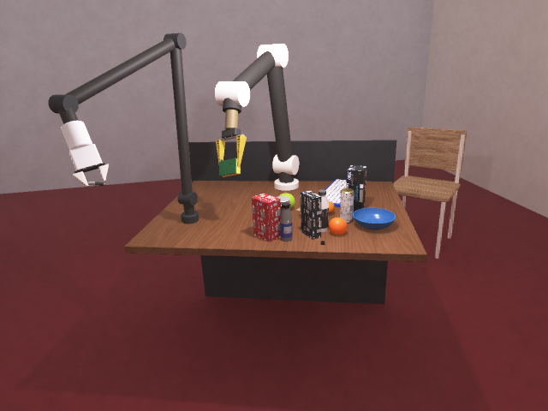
* **depth of the can @ column 347, row 205:** 1.6 m
* **the spot at pixel column 188, row 169 depth estimate:** 1.6 m
* **distance between the can @ column 347, row 205 and the spot at pixel column 272, row 85:** 0.6 m
* **the bowl @ column 373, row 217 distance to camera:** 1.6 m
* **distance camera to the box @ column 266, row 217:** 1.4 m
* **measured depth of the spot at pixel column 272, row 85:** 1.8 m
